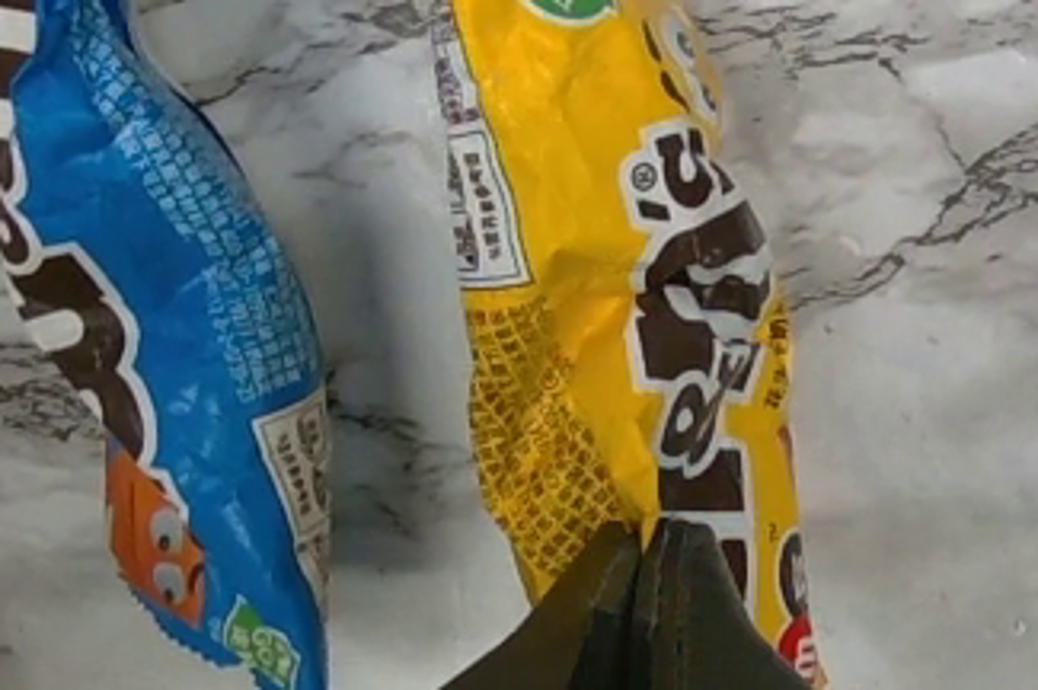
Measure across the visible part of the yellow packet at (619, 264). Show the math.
Actual size ≈ 3.7 cm
Edge pixels: (460, 305), (761, 229)
Apparent size = √((761 - 460)² + (305 - 229)²) = 310 px
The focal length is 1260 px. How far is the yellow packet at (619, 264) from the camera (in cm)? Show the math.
Depth = focal length · actual size / apparent size = 1260 · 3.7 / 310 = 15.0 cm
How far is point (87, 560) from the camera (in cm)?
21.0
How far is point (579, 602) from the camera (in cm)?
11.3
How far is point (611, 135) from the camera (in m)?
0.135
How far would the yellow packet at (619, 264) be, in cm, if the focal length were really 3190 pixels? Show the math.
Depth = focal length · actual size / apparent size = 3190 · 3.7 / 310 = 38.1 cm
